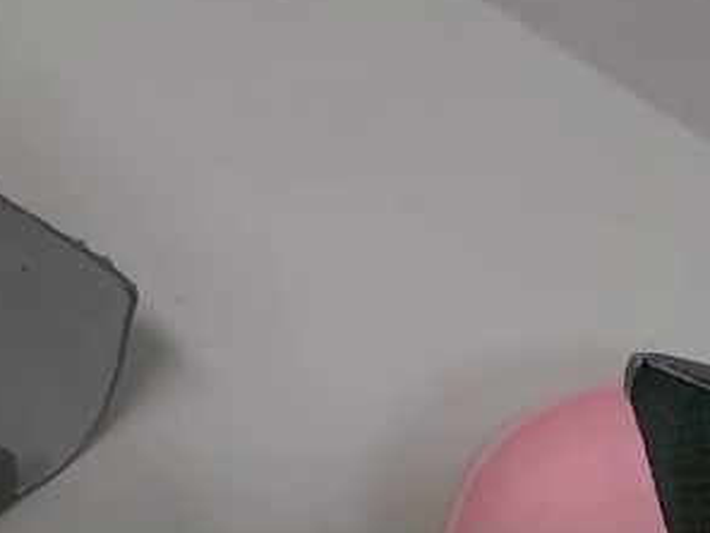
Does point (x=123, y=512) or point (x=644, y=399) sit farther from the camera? point (x=123, y=512)
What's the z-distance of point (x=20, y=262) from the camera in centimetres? 24.6 cm from the camera.
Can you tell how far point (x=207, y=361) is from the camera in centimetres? It's about 27.5 cm away.
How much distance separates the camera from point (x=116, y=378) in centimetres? Estimated at 24.5 cm.
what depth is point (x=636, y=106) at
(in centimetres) About 48.0 cm.
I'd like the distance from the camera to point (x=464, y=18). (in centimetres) Approximately 50.5 cm.
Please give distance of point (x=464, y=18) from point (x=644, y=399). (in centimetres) I'd say 42.3 cm.
